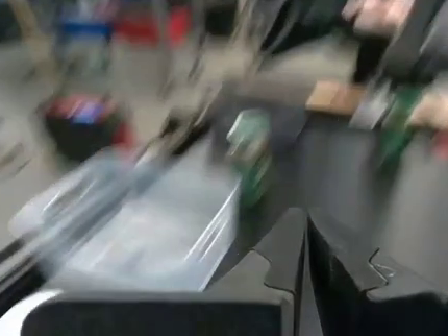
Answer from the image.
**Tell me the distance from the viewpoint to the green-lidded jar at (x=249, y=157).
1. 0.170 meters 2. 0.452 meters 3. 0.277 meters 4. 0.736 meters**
2

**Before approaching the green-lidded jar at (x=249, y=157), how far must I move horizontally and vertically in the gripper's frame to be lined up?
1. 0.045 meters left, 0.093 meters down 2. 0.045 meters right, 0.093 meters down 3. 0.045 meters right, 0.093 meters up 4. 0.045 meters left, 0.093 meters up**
1

